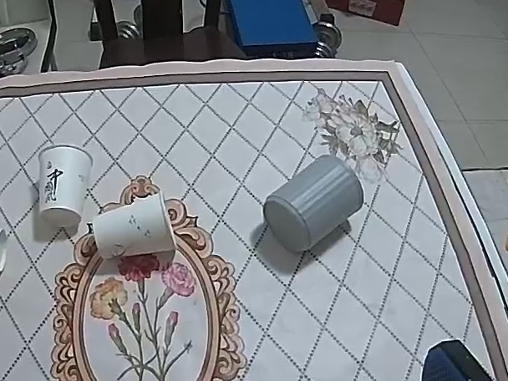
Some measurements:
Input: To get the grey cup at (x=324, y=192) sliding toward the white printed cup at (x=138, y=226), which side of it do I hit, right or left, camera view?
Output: right
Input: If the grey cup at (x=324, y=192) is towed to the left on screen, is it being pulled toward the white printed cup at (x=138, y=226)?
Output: yes
